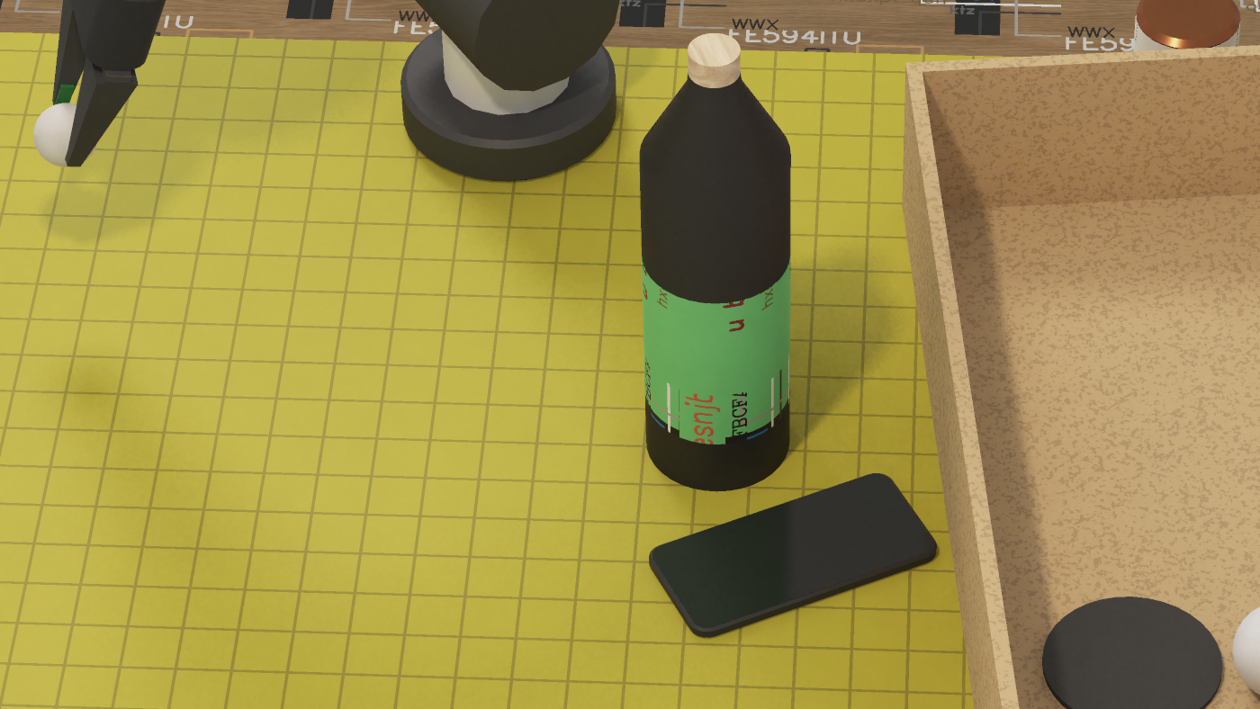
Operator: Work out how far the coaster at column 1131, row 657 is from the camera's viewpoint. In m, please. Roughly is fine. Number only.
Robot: 2.8
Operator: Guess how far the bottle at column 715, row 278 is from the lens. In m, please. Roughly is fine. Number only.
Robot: 2.8
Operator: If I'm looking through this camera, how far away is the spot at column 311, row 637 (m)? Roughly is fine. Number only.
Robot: 2.9
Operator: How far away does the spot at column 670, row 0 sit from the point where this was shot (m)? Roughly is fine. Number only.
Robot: 4.6
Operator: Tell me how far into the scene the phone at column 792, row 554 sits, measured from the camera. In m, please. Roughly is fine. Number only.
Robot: 2.9
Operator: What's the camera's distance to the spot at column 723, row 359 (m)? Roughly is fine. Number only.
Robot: 2.9
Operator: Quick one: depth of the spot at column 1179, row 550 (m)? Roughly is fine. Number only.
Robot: 2.9
